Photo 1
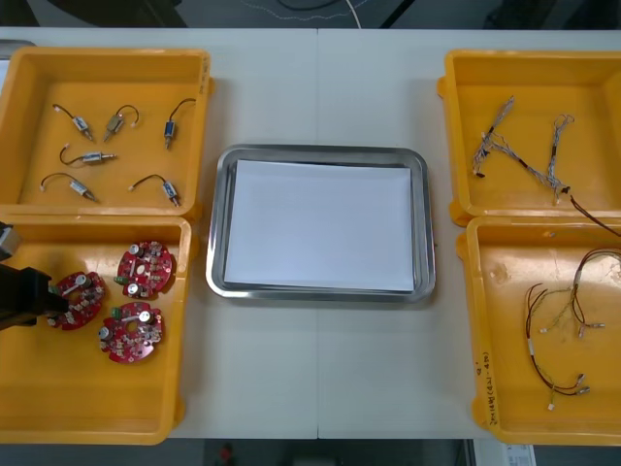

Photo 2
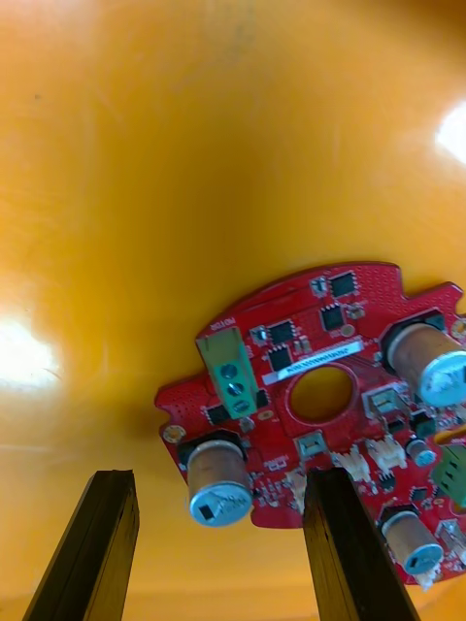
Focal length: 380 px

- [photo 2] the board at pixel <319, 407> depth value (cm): 11
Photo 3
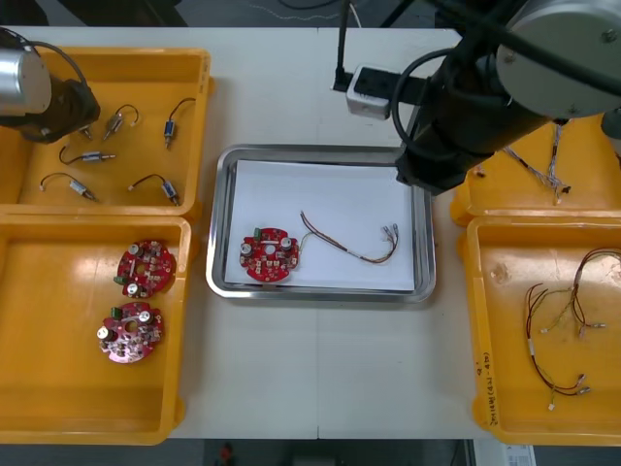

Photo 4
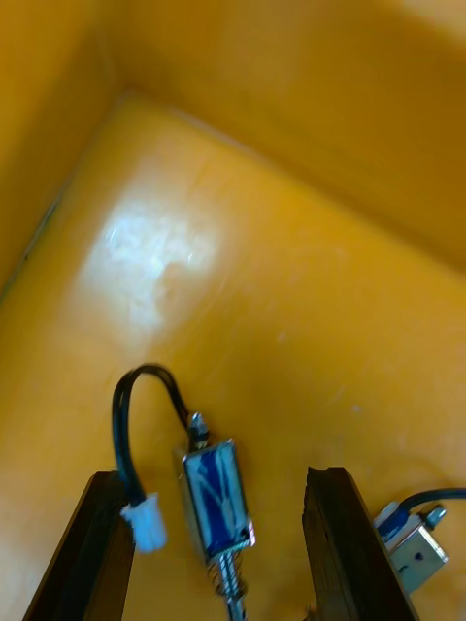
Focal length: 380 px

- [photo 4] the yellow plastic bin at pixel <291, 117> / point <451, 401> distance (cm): 11
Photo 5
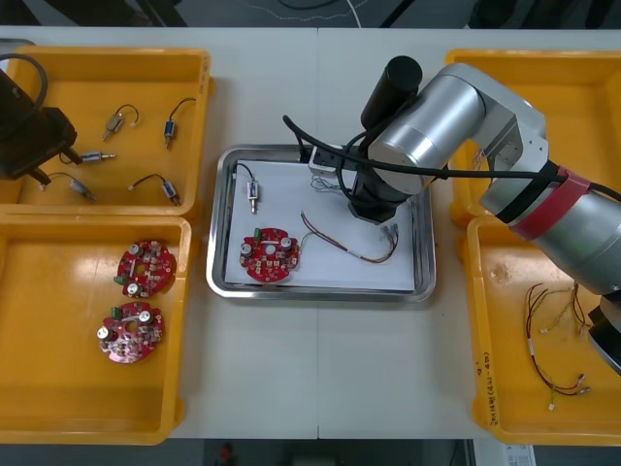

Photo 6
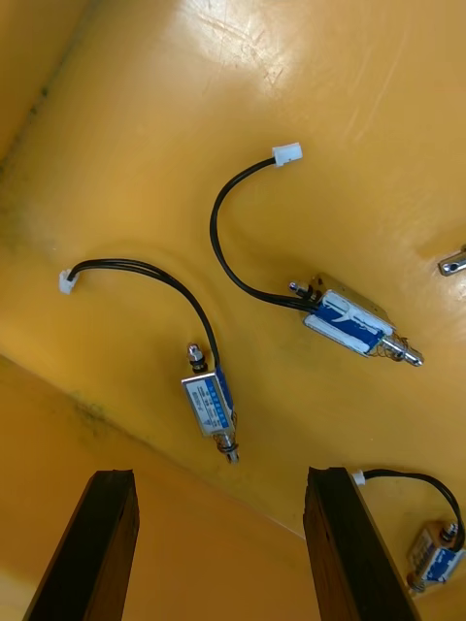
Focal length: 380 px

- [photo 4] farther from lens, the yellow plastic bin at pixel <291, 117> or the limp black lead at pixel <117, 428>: yellow plastic bin
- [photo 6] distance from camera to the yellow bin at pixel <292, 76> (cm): 11
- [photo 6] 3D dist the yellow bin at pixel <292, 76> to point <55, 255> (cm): 10
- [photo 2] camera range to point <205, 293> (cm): 9
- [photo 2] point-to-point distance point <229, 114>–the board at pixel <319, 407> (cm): 8
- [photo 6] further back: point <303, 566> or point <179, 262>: point <303, 566>
